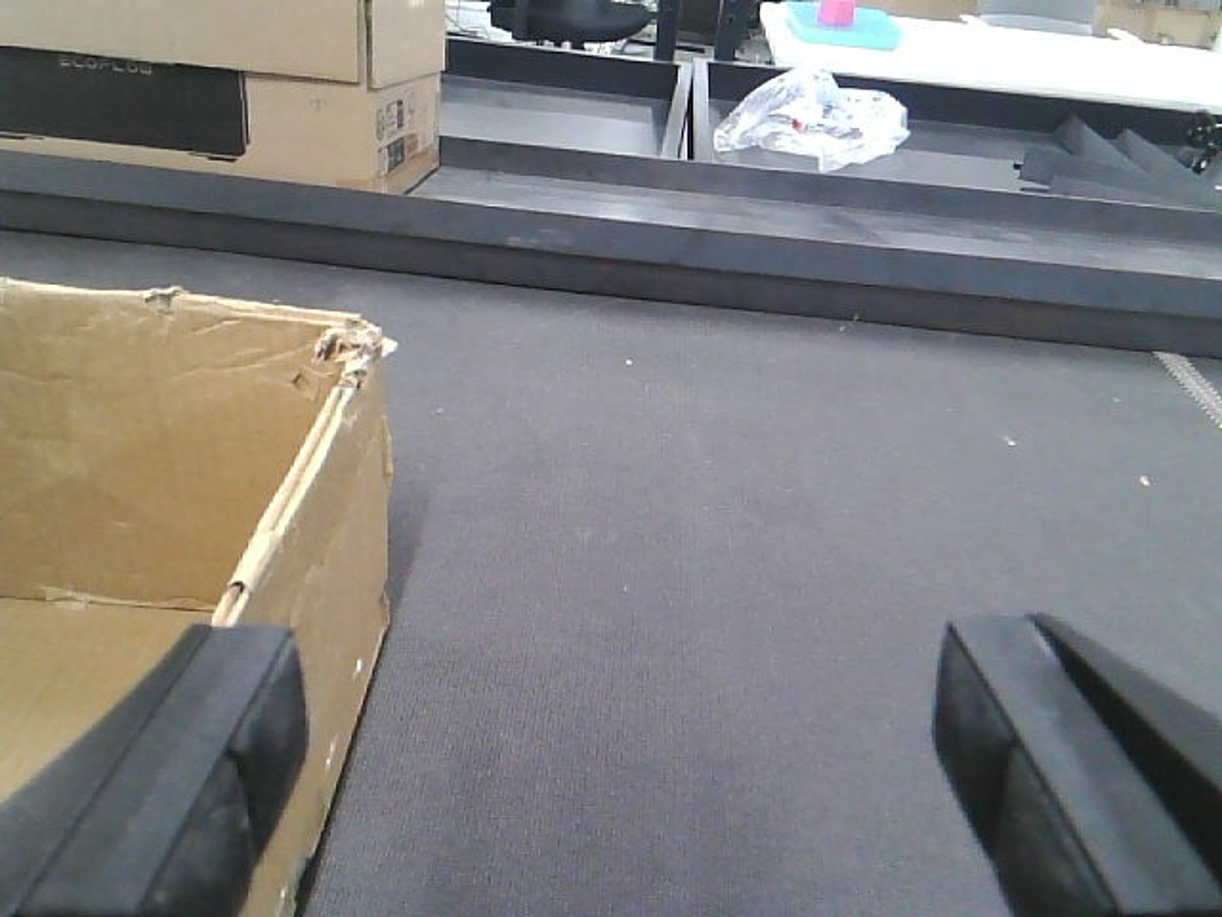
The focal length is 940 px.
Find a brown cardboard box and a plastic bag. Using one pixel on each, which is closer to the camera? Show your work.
Brown cardboard box: pixel (197, 467), depth ≈ 46.2 cm
Plastic bag: pixel (799, 113), depth ≈ 158.4 cm
Compare the depths: 46.2 < 158.4
Closer to the camera: brown cardboard box
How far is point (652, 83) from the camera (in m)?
1.75
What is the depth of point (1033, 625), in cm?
10.3
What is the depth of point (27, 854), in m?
0.07
